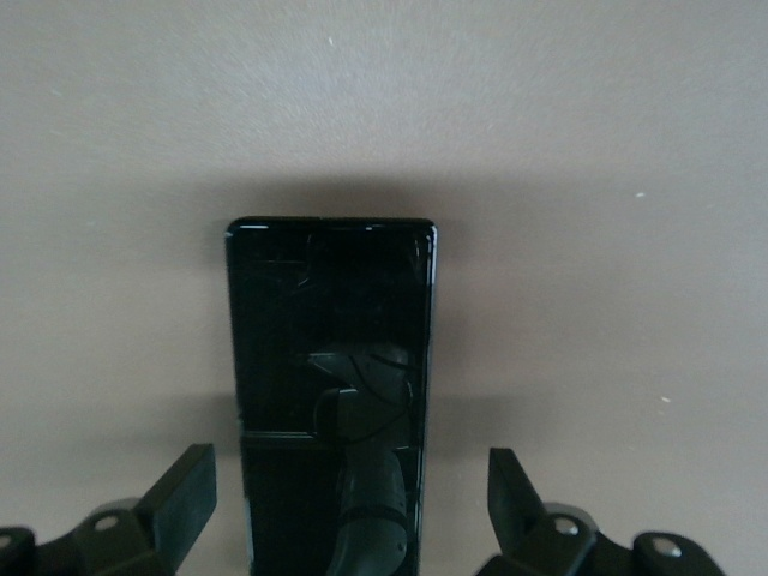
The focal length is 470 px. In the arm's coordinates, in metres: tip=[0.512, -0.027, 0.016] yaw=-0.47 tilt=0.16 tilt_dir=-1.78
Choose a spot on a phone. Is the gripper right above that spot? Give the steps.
Phone: at (331, 293)
Going straight down, the gripper lands at: (356, 458)
Gap right in the image ≈ -0.005 m
Gap up in the image ≈ 0.063 m
Image right, in the arm's axes = (cos(yaw), sin(yaw)) = (cos(-0.47), sin(-0.47)) = (0.892, -0.453)
Image up, in the arm's axes = (-sin(yaw), cos(yaw)) = (0.453, 0.892)
Move = gap right × image right + gap up × image up = -0.005 × (0.892, -0.453) + 0.063 × (0.453, 0.892) = (0.024, 0.058) m
New position = tip + move = (0.512, -0.027) + (0.024, 0.058) = (0.536, 0.031) m
Length of the move = √(0.024² + 0.058²) = 0.063 m
Lined up (within 0.02 m)? 0.063 ≥ 0.02, so no
